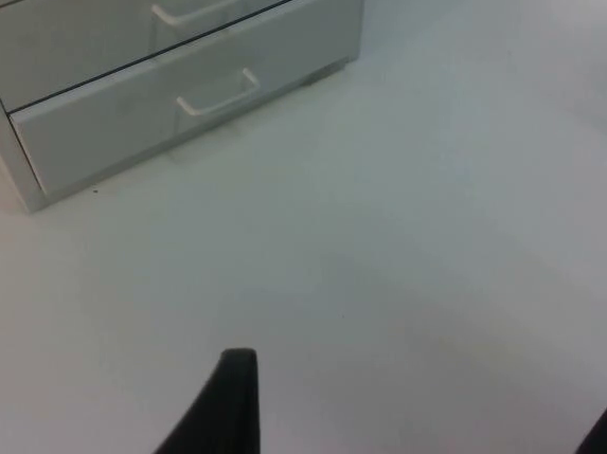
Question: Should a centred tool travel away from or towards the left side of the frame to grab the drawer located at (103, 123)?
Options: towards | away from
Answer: towards

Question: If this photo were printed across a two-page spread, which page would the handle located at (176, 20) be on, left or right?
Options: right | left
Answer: left

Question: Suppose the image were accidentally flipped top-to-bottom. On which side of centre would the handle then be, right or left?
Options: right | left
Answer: left

